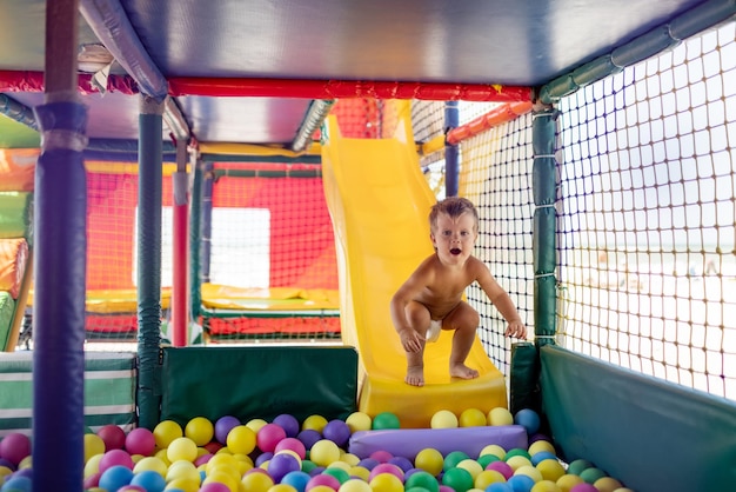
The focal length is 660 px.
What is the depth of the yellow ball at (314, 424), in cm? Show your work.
Edge pixels: (302, 423), (327, 423)
Real size ≈ 9.8 cm
Size in the image = 327 − 302 = 25 px
Distance = focal length × real size ÷ size in the image = 660 × 9.8 ÷ 25 = 258.7 cm
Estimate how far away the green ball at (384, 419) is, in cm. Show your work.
Edge pixels: (372, 422), (400, 421)
Real size ≈ 10.8 cm
Size in the image = √((400 − 372)² + (422 − 421)²) = 28 px
Distance = focal length × real size ÷ size in the image = 660 × 10.8 ÷ 28 = 254.6 cm
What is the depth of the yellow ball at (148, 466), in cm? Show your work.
Edge pixels: (135, 464), (167, 466)
Real size ≈ 10.3 cm
Size in the image = √((167 − 135)² + (466 − 464)²) = 32 px
Distance = focal length × real size ÷ size in the image = 660 × 10.3 ÷ 32 = 212.4 cm
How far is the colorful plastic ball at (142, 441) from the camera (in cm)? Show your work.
Edge pixels: (124, 442), (155, 442)
Real size ≈ 11.3 cm
Size in the image = 155 − 124 = 31 px
Distance = focal length × real size ÷ size in the image = 660 × 11.3 ÷ 31 = 240.6 cm
